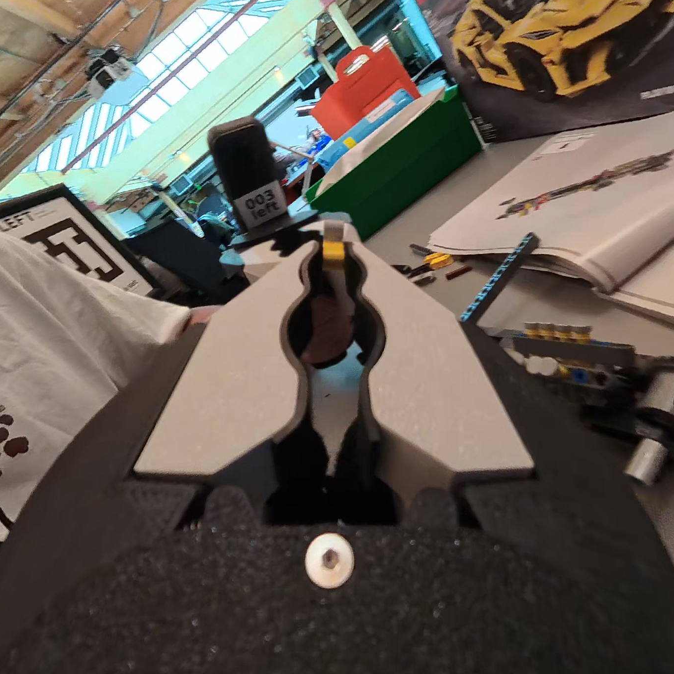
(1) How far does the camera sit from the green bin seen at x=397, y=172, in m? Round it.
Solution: That's 0.57 m.
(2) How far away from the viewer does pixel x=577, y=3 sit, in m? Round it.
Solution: It's 0.31 m away.
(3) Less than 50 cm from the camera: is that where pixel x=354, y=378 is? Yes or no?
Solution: yes
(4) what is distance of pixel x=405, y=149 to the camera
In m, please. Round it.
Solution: Around 0.56 m.
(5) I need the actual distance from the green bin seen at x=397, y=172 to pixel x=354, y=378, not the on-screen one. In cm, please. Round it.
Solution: The distance is about 38 cm.
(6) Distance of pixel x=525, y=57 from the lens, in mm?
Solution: About 394 mm from the camera.
